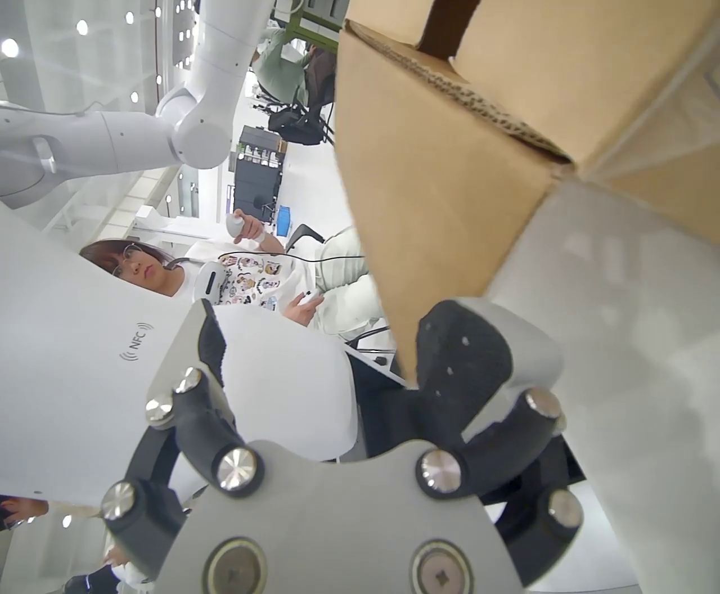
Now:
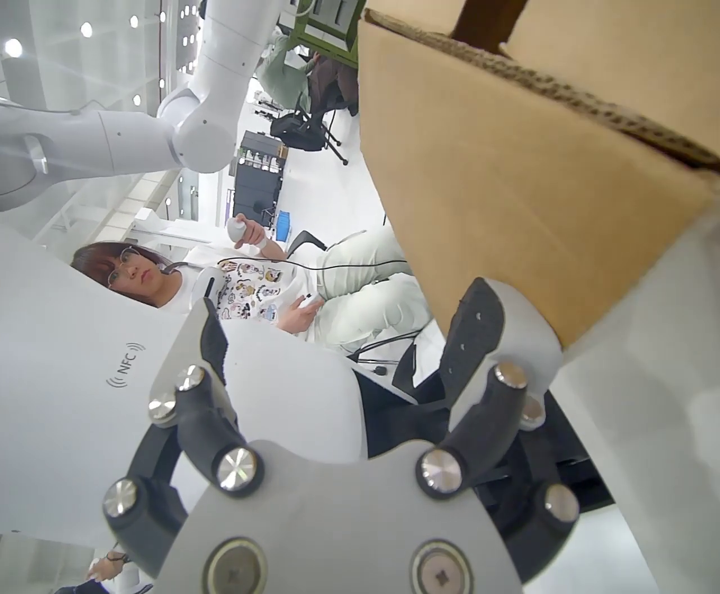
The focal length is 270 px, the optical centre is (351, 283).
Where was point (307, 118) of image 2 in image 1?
[305, 112]
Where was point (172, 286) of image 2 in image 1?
[175, 281]
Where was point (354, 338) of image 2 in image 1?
[352, 327]
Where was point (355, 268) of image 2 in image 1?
[352, 259]
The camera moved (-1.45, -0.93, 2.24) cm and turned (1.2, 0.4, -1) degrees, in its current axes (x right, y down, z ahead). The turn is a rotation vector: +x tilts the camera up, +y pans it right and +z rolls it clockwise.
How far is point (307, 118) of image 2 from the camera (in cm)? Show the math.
In image 1: (305, 112)
Lens distortion: small
Corrected for the turn = (305, 112) rotated by (-1.2, -0.4, 1) degrees = (307, 119)
Disparity in y = 119 - 118 = 1 px, too small to triangulate
Depth by eye ~ 238.7 cm
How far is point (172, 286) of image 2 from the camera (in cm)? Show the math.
In image 1: (175, 281)
Lens distortion: small
Corrected for the turn = (175, 281) rotated by (-1.2, -0.4, 1) degrees = (172, 284)
Disparity in y = 284 - 286 = -2 px, too small to triangulate
Depth by eye ~ 78.7 cm
